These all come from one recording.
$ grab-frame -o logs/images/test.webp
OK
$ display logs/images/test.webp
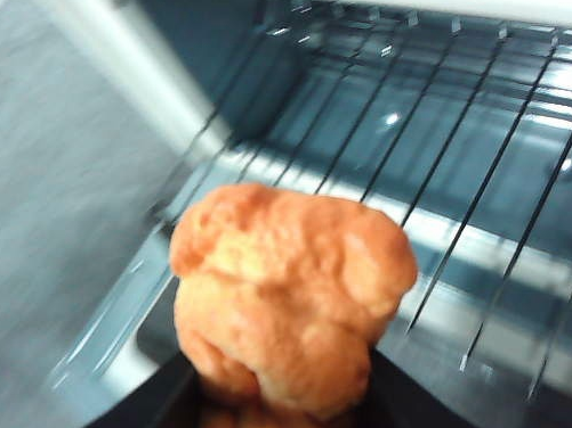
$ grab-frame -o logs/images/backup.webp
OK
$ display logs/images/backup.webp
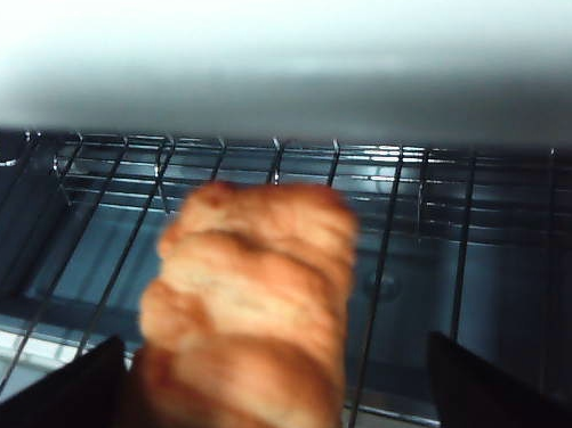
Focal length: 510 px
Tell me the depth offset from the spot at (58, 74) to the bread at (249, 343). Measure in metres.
Around 0.050 meters.
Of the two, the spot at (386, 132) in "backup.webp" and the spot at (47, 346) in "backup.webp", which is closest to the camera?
The spot at (386, 132) in "backup.webp".
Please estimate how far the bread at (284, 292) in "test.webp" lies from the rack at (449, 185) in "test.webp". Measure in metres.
Around 0.217 meters.
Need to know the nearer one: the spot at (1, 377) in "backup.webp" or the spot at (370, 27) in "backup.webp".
The spot at (370, 27) in "backup.webp".
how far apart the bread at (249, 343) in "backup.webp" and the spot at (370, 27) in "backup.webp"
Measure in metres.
Around 0.079 meters.
